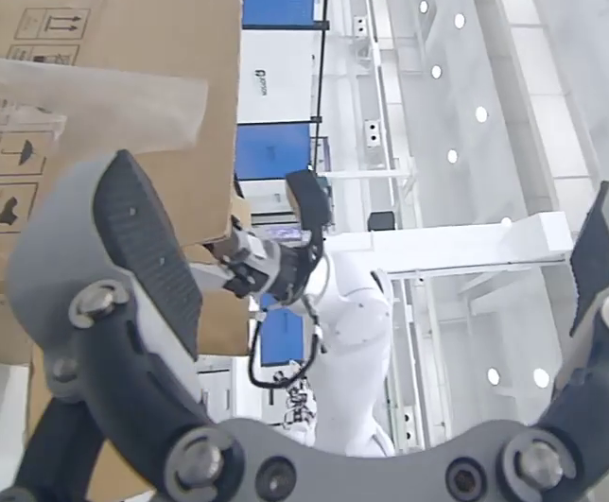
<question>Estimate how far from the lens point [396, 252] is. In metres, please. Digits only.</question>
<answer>4.615</answer>
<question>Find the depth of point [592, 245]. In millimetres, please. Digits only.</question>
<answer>102</answer>
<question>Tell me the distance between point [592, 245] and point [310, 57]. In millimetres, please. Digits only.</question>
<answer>3858</answer>
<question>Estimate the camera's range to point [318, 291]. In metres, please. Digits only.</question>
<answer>0.533</answer>
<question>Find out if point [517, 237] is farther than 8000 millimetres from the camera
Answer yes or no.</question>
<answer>No.</answer>
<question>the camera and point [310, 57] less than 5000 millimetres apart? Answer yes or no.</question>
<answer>Yes.</answer>
